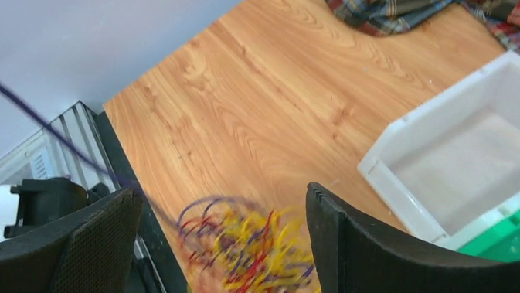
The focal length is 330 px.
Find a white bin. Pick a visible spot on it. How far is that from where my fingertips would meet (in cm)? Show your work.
Where the fingertips would meet: at (224, 191), depth: about 14.9 cm
White bin: at (465, 160), depth: about 36.2 cm
Ahead = object depth - fingertip depth = 36.2 - 14.9 = 21.3 cm
Right of the fingertips: about 25.6 cm
Down from the fingertips: about -0.5 cm
Total distance = sqrt(ahead^2 + right^2 + down^2) = sqrt(21.3^2 + 25.6^2 + (-0.5)^2) = 33.3 cm
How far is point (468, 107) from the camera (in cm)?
35.7
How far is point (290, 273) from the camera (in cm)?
36.9
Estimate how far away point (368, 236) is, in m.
0.086
